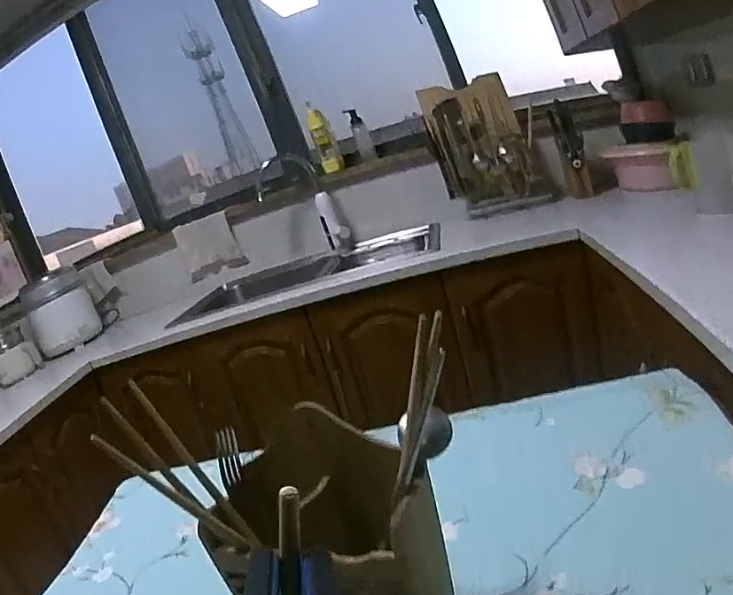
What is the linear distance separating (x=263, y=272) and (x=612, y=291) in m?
1.224

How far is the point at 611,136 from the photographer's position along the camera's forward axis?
161.6 cm

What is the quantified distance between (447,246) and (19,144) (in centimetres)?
200.7

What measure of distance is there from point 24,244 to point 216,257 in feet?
3.462

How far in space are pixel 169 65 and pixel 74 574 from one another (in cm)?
199.8

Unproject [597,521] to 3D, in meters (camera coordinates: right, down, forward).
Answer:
(0.204, 0.177, 0.407)

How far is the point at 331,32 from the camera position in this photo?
189.5 cm

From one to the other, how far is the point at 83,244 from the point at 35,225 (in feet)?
0.985

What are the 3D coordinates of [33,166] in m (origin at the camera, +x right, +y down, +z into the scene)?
(-1.473, -0.688, 2.134)

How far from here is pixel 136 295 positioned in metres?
2.058

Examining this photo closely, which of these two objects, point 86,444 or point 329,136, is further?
point 329,136

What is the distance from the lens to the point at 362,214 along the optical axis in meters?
1.851

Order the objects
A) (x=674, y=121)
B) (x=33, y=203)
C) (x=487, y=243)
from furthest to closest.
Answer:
(x=33, y=203) → (x=674, y=121) → (x=487, y=243)

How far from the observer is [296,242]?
1924 millimetres

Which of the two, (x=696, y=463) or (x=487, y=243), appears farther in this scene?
(x=487, y=243)

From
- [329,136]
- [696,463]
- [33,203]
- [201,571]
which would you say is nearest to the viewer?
[696,463]

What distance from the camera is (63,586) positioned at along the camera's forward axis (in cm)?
50.1

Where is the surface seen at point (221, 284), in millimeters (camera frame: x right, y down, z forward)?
(-523, -55, 1947)

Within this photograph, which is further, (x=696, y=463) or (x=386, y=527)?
(x=696, y=463)

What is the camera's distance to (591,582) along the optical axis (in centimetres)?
34.7

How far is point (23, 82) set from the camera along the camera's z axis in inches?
79.88

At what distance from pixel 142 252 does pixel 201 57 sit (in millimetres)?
827

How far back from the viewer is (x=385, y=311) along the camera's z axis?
1.370 meters
